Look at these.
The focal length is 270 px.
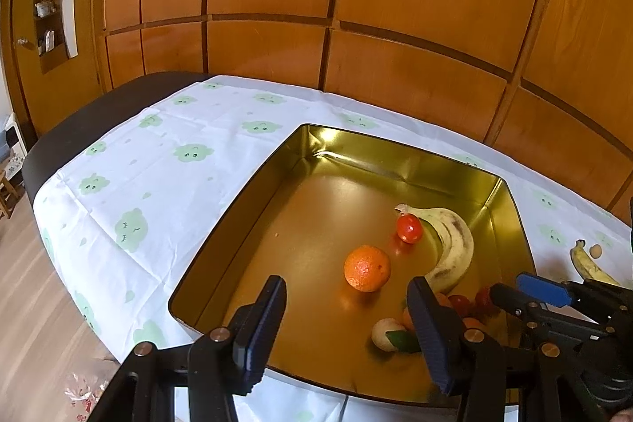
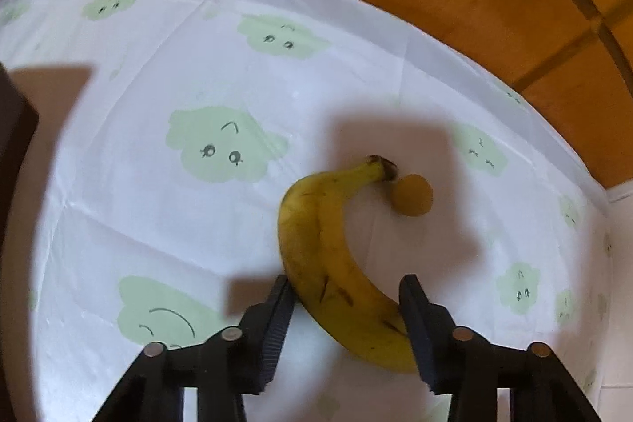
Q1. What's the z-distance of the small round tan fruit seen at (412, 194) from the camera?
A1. 5.8 inches.

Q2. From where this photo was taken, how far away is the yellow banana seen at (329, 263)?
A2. 4.2 inches.

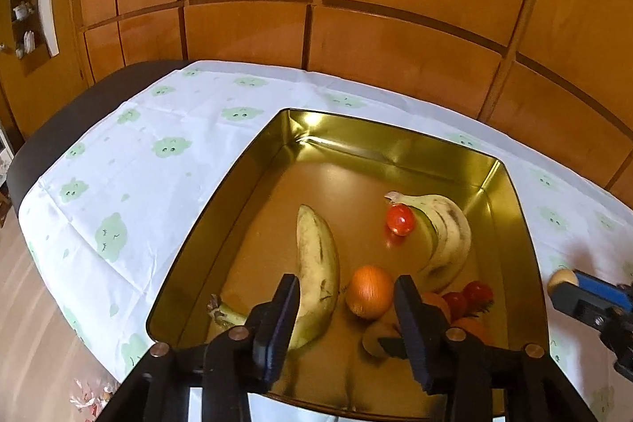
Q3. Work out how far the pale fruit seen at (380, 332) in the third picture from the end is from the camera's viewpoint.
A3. 7.3 inches.

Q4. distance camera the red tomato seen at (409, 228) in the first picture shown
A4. 10.3 inches.

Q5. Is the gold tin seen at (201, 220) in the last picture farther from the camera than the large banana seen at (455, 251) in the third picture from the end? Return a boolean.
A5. False

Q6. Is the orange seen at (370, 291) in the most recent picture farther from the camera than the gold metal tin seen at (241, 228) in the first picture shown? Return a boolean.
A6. False

